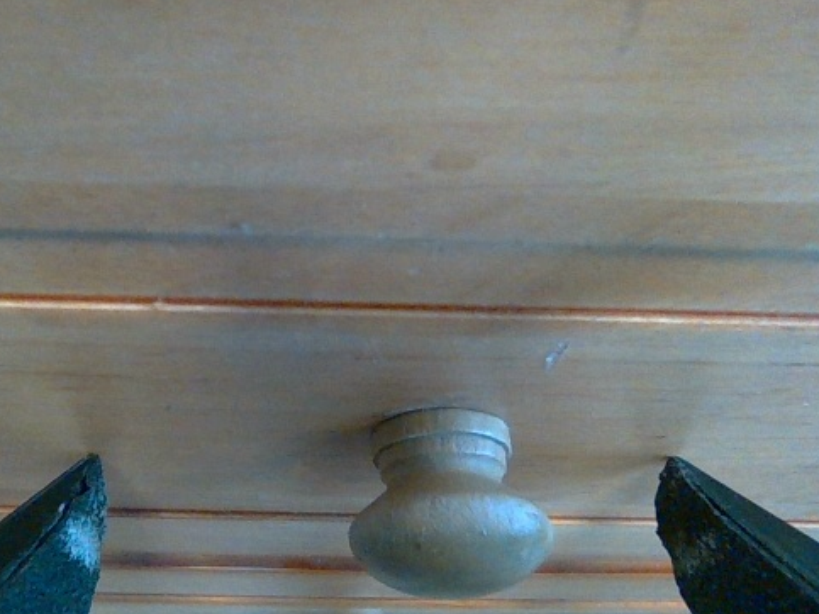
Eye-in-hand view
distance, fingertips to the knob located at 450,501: 25 mm
